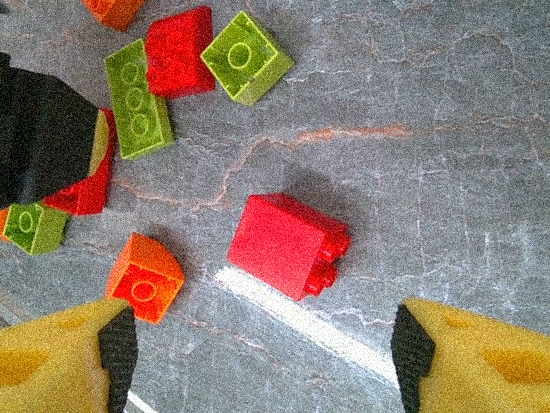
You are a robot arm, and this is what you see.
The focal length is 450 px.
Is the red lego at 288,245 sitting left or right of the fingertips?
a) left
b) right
b)
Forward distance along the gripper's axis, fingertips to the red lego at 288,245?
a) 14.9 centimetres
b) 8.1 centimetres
b)
